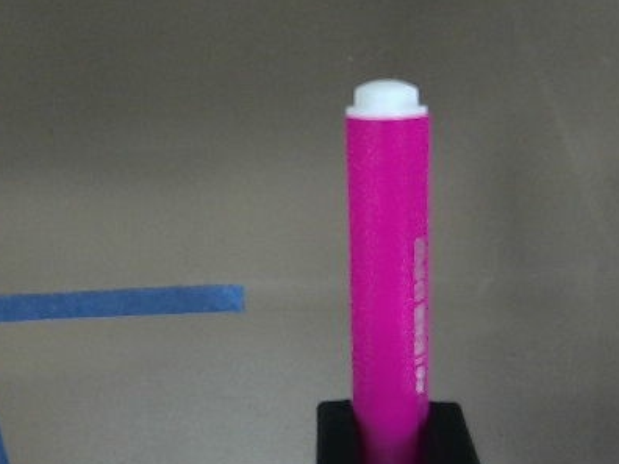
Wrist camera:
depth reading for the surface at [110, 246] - 25.3 cm
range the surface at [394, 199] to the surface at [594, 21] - 10.9 cm
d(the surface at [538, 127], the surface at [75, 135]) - 14.8 cm
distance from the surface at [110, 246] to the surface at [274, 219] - 5.9 cm
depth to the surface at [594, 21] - 20.4 cm
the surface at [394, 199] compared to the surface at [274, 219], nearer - the surface at [394, 199]
